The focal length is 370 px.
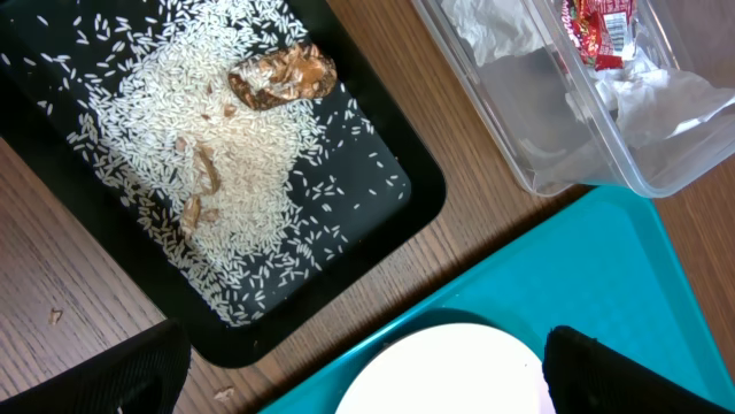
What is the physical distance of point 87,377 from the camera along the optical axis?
63 mm

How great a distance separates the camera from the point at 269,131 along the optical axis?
0.831 ft

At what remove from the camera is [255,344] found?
0.244 metres

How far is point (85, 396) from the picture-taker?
0.062 m

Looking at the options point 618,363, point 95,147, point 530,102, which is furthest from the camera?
point 530,102

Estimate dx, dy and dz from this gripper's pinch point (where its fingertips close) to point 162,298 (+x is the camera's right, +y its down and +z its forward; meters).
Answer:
(-0.121, 0.019, 0.123)

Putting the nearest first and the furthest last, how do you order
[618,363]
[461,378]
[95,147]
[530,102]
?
[618,363] < [95,147] < [530,102] < [461,378]

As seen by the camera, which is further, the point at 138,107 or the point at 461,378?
the point at 461,378

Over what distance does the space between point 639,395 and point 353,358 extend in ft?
0.762

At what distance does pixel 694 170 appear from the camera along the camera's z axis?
0.206 metres

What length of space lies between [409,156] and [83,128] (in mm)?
209

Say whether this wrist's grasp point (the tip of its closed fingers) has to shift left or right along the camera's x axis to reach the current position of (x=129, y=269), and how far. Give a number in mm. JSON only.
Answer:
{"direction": "left", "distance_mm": 133}

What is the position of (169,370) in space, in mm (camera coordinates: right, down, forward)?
(-47, 38, 86)

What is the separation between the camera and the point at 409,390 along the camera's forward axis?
0.283 meters

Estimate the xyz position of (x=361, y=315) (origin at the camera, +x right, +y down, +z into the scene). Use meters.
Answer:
(-0.006, 0.080, 0.279)

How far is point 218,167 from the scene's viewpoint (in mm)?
248

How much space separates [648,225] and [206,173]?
35.8cm

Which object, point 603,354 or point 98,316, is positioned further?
point 98,316

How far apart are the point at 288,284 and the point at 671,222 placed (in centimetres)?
34.4

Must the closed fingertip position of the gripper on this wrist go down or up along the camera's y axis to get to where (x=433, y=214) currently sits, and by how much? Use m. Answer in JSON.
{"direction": "up", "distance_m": 0.030}

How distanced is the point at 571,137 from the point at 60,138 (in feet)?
1.042

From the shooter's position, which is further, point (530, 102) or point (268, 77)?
point (530, 102)

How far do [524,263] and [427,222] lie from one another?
112 mm

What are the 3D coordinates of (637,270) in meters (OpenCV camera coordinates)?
(0.239, 0.055, 0.329)

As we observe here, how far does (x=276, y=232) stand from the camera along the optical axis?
259 millimetres

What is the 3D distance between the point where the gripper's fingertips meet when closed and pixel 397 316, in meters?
0.188

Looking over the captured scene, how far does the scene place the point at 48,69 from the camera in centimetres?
22.4
